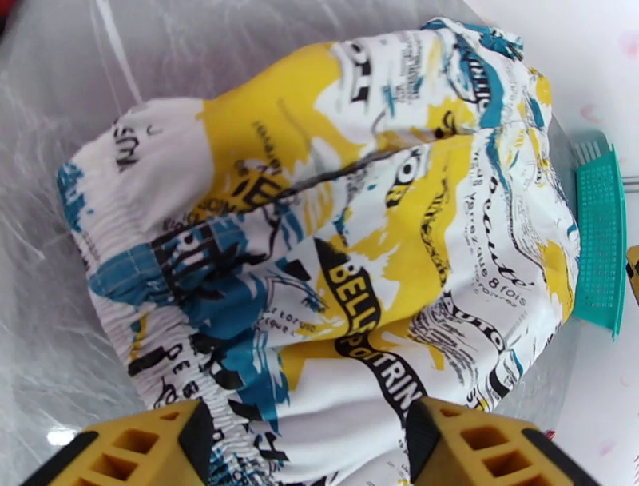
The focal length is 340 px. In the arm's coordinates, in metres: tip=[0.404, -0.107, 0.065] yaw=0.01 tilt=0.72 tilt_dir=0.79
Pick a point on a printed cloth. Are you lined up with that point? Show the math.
Printed cloth: pixel (318, 237)
Where the gripper would land if lowered straight down: (277, 386)
Gap right in the picture ≈ 0.020 m
Gap up in the picture ≈ 0.053 m
Picture right, in the arm's axes = (cos(yaw), sin(yaw)) = (cos(0.01), sin(0.01)) = (1.000, 0.010)
Picture up, in the arm's axes = (-sin(yaw), cos(yaw)) = (-0.010, 1.000)
Move = gap right × picture right + gap up × picture up = 0.020 × (1.000, 0.010) + 0.053 × (-0.010, 1.000) = (0.019, 0.053) m
Goal = tip + move = (0.404, -0.107) + (0.019, 0.053) = (0.423, -0.054) m
Distance to move = √(0.019² + 0.053²) = 0.056 m
Lined up (within 0.02 m)? 0.056 ≥ 0.02, so no
